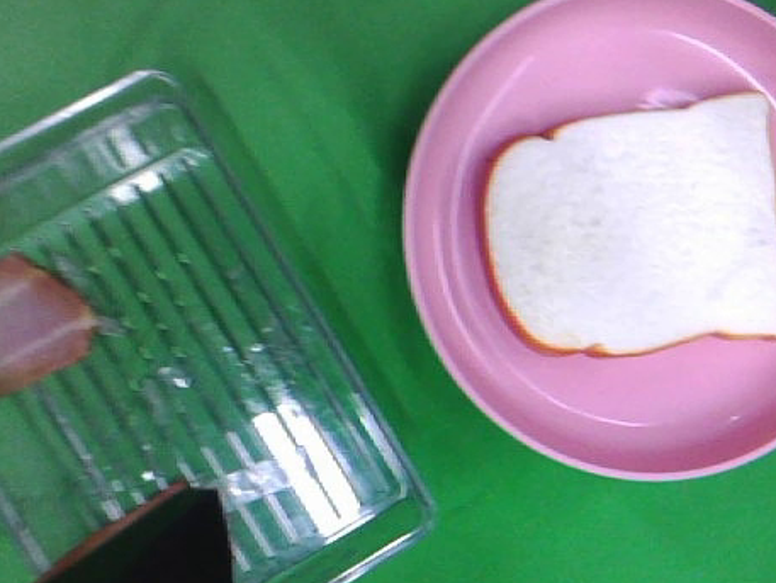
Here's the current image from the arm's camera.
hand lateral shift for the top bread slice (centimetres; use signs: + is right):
5.5
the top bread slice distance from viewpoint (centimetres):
35.3
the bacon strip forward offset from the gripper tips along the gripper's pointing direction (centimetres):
21.6
